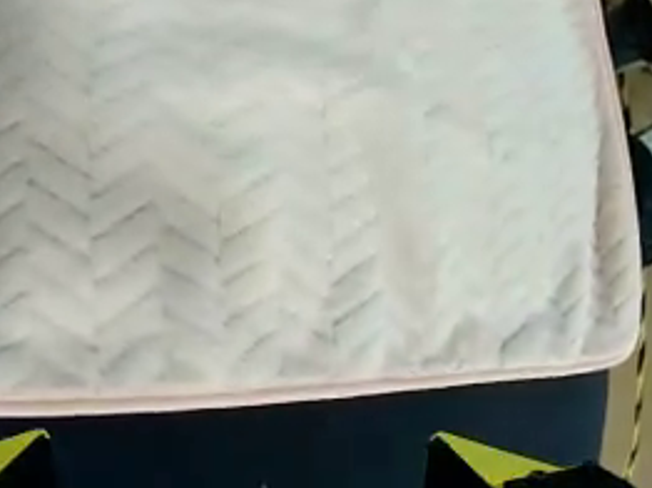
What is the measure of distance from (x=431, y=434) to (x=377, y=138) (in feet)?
0.480

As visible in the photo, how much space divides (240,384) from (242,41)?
0.152 metres

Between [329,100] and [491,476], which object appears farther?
[329,100]

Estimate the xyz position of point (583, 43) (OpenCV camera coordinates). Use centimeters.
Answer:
(19.9, -15.0, 34.3)

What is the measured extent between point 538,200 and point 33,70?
10.74 inches

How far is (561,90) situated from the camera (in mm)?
323

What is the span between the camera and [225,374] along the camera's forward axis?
0.198m

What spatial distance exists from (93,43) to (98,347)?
4.97 inches

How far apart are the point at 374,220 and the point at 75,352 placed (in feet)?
0.460

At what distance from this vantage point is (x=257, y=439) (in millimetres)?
207

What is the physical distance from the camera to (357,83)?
0.251 meters

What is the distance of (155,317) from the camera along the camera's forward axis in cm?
19.1

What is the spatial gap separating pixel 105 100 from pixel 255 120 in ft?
0.213

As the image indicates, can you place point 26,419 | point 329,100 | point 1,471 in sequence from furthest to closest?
point 329,100, point 26,419, point 1,471

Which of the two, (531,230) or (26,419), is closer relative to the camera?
(26,419)

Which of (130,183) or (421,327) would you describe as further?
(421,327)

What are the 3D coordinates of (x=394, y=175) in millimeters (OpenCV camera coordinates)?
(33, -33, 250)

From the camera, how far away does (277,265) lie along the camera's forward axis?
215 millimetres

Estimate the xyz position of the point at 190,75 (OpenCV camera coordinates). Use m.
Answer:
(-0.057, -0.073, 0.214)

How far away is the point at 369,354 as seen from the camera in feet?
0.742

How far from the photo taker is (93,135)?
0.193 meters

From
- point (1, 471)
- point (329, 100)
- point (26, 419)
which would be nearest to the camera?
point (1, 471)

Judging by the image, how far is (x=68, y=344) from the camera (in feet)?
0.575
